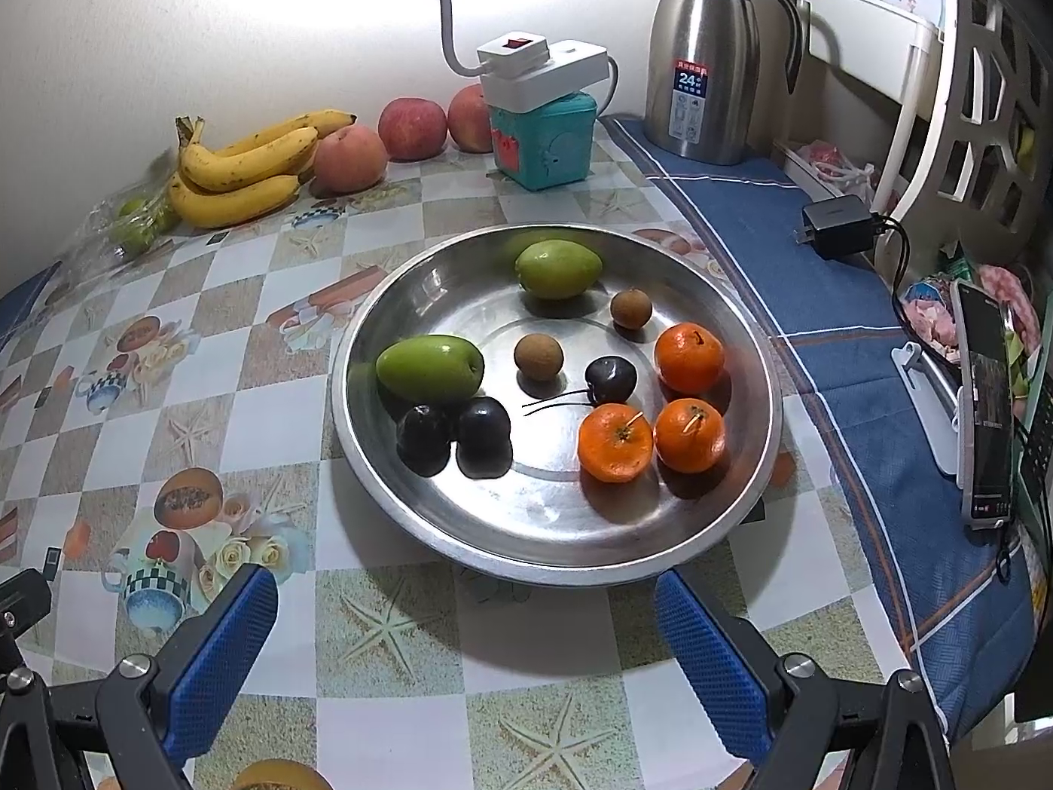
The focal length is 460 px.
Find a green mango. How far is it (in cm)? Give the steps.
Location: (431, 368)
Edge pixels: (376, 369), (483, 369)
Apparent size = 483 − 376 = 107 px
Actual size ≈ 5.6 cm
Depth = focal length × actual size / apparent size = 460 × 5.6 / 107 = 24.1 cm
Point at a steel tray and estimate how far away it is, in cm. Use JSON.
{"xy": [390, 478], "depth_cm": 20.5}
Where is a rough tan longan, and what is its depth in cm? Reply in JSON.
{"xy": [538, 357], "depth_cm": 24.0}
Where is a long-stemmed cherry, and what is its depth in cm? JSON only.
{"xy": [610, 381], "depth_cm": 22.7}
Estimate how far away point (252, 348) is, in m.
0.30
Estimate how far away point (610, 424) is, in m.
0.20
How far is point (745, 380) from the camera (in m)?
0.22
